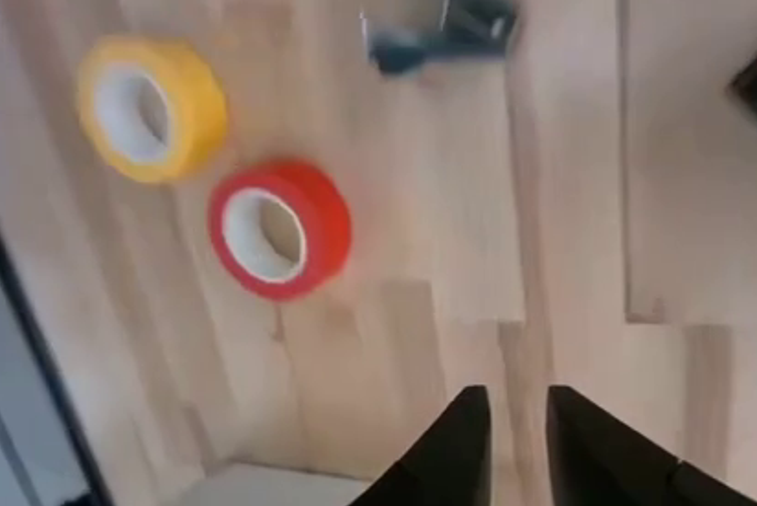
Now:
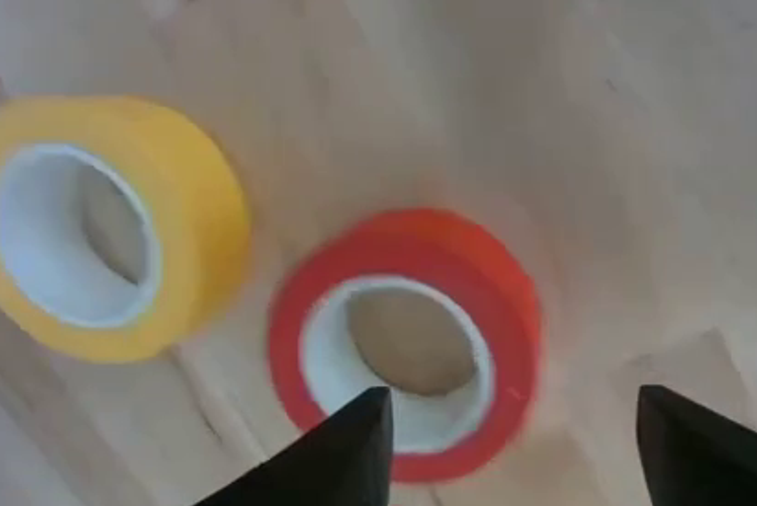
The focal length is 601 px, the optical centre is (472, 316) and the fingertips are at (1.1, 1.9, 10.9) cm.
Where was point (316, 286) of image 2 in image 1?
[240, 184]
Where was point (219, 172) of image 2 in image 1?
[217, 101]
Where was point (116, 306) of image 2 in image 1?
[148, 151]
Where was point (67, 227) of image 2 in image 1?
[132, 107]
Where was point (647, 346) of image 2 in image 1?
[397, 275]
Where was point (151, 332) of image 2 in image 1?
[159, 175]
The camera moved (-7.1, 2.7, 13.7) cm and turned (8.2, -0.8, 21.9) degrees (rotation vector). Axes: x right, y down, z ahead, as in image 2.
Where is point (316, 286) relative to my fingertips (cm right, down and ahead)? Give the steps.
In image 1: (240, 184)
Lens distortion: small
Corrected for the turn = (240, 184) rotated by (-8.2, 0.8, -21.9) degrees = (236, 363)
Disparity in x = 236 - 316 = -80 px
Pixels from centre = 236 - 472 = -236 px
Depth = (focal length × move right - pixels from centre × move ahead) / disparity = (601 × (-7.1) - (-236) × 13.7) / (-80) = (-4267.1 - (-3233.2)) / (-80) = -1033.9 / (-80) = 12.9 cm
Right of the camera = (x - centre x) × depth / focal length = (316 - 472) × 12.9 / 601 = -3.3 cm
Down from the camera = (y - centre y) × depth / focal length = (286 - 316) × 12.9 / 601 = -0.6 cm
Offset = (right, down, depth) - fingertips = (-3.3, -0.6, 12.9) - (1.1, 1.9, 10.9) = (-4.4, -2.5, 2.0) cm
Would closing now pinch that exact spot? no
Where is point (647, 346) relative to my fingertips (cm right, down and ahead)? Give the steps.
In image 1: (397, 275)
Lens distortion: small
Corrected for the turn = (397, 275) rotated by (-8.2, 0.8, -21.9) degrees = (411, 389)
Disparity in x = 411 - 647 = -236 px
Pixels from centre = 411 - 472 = -61 px
Depth = (focal length × move right - pixels from centre × move ahead) / disparity = (601 × (-7.1) - (-61) × 13.7) / (-236) = (-4267.1 - (-835.7)) / (-236) = -3431.4 / (-236) = 14.5 cm
Right of the camera = (x - centre x) × depth / focal length = (647 - 472) × 14.5 / 601 = 4.2 cm
Down from the camera = (y - centre y) × depth / focal length = (346 - 316) × 14.5 / 601 = 0.7 cm
Offset = (right, down, depth) - fingertips = (4.2, 0.7, 14.5) - (1.1, 1.9, 10.9) = (3.1, -1.2, 3.6) cm
Would closing now pinch that exact spot? no
